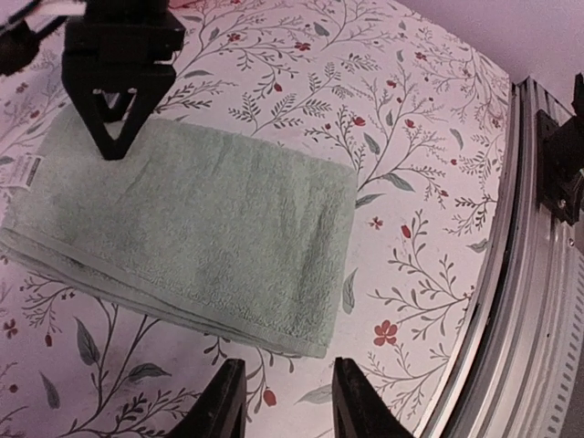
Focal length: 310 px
Question: Say the depth of pixel (103, 354). Use a full sentence.
Answer: The picture puts pixel (103, 354) at a depth of 15.5 cm.

Question: Point to the towel. Don't guess: give n/a if it isn't shown.
Answer: (191, 228)

Question: Pixel (68, 57) vs pixel (414, 36): is the first one nearer the camera? Write 1 for yes and 0 for no.
Answer: 1

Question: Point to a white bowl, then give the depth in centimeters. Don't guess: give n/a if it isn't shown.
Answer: n/a

